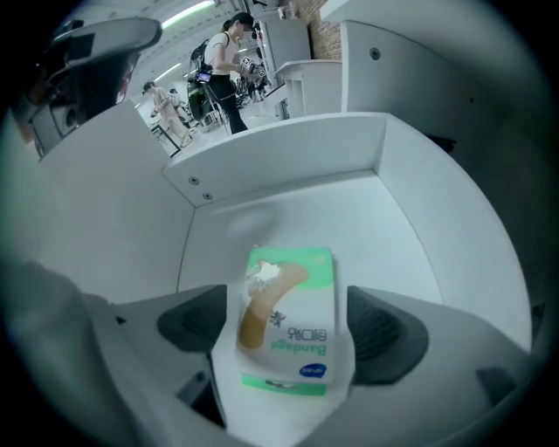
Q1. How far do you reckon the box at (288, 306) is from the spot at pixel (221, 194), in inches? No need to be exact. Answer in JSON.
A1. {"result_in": 7}

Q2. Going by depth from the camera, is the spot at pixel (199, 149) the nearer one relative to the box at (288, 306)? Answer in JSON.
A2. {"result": false}

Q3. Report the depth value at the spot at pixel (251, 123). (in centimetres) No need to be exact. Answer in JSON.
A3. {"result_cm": 213}

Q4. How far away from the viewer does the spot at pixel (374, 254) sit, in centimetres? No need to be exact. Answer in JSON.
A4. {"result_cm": 11}

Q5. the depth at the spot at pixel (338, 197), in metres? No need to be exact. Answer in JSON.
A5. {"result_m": 0.15}

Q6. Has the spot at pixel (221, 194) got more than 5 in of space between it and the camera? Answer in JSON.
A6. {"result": true}

